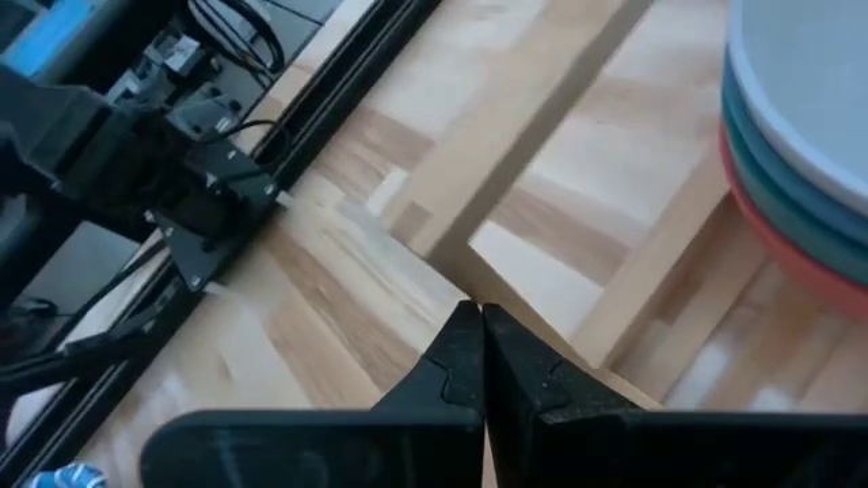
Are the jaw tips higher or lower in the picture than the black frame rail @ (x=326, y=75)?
lower
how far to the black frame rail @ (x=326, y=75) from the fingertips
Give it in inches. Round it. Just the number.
17
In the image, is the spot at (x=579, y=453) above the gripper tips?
no
